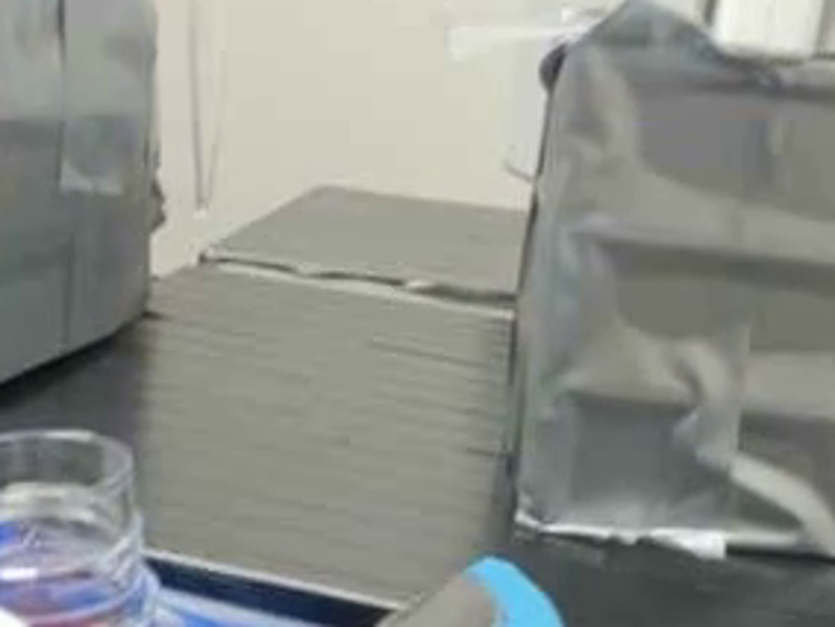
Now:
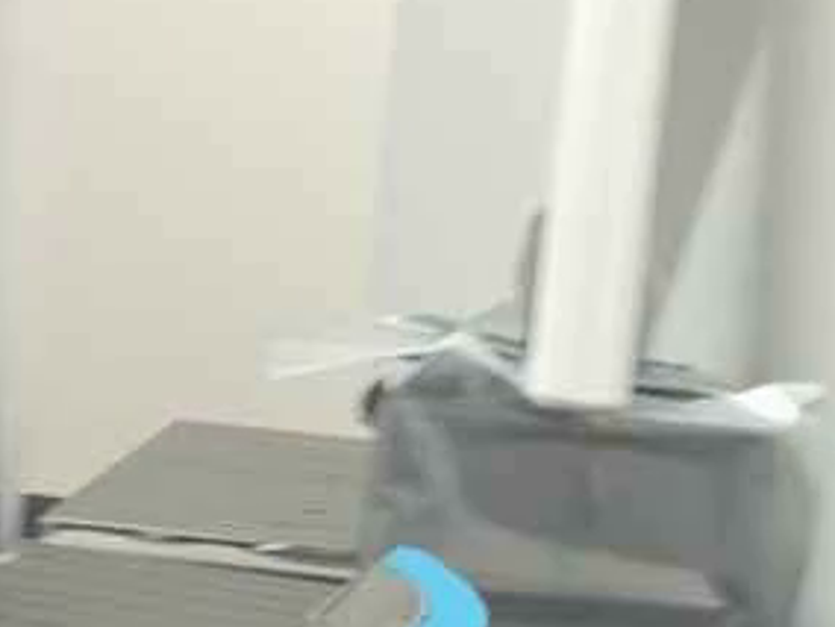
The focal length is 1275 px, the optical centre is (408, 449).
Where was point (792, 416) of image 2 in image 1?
out of view
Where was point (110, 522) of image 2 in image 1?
[268, 258]
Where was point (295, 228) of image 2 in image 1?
[433, 7]
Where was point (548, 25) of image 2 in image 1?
out of view
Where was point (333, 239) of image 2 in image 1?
[472, 20]
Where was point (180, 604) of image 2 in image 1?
[339, 322]
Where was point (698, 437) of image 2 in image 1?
out of view
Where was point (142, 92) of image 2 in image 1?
out of view
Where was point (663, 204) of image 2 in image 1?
out of view
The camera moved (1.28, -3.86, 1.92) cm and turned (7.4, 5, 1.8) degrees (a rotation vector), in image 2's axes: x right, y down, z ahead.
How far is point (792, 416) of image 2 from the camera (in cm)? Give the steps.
In image 1: out of view, so can't triangulate
Estimated depth ~ 26.2 cm
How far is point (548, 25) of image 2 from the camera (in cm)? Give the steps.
In image 1: out of view, so can't triangulate
Estimated depth ~ 40.2 cm
